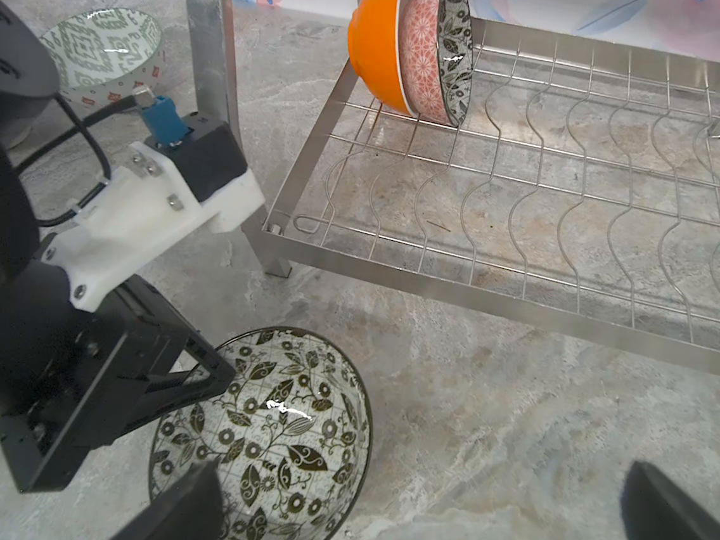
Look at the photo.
1. In 3D, how far are the fingertips from the pink patterned bowl located at (437, 32)?
Approx. 299 mm.
2. Give the horizontal offset in the image from the fingertips to the orange bowl located at (378, 16).
Left: 31 mm.
3. What is the depth gap between the gripper fingertips and the orange bowl located at (378, 16), along the approach direction only?
Approx. 310 mm.
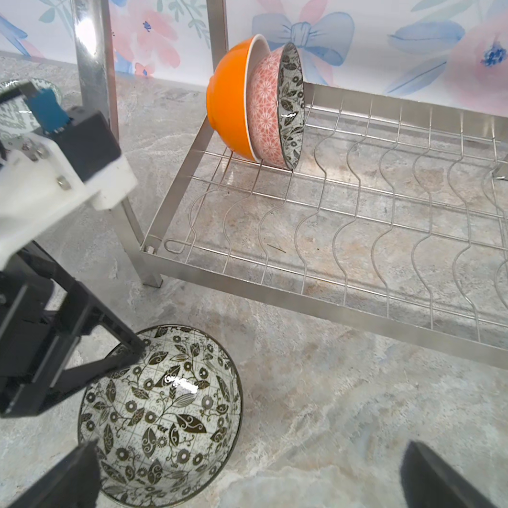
4. In 3D, how far are the fingertips from the orange bowl located at (230, 81)?
Approx. 319 mm.
5. Give the horizontal offset in the image from the fingertips to the pink patterned bowl located at (278, 95).
Right: 29 mm.
6. What is the depth gap between the gripper fingertips and the pink patterned bowl located at (278, 95), along the approach direction only?
Approx. 278 mm.
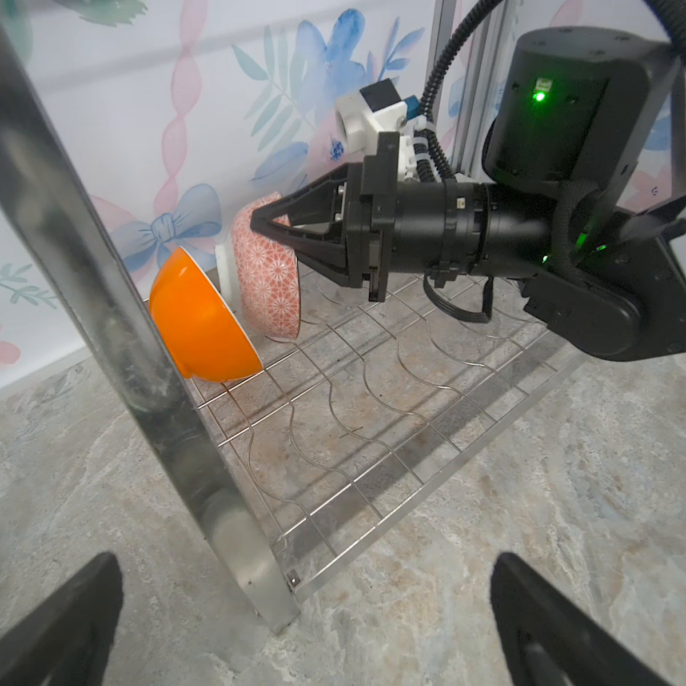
7. In 3D, how far are the fingertips from the orange bowl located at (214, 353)?
Approx. 214 mm.
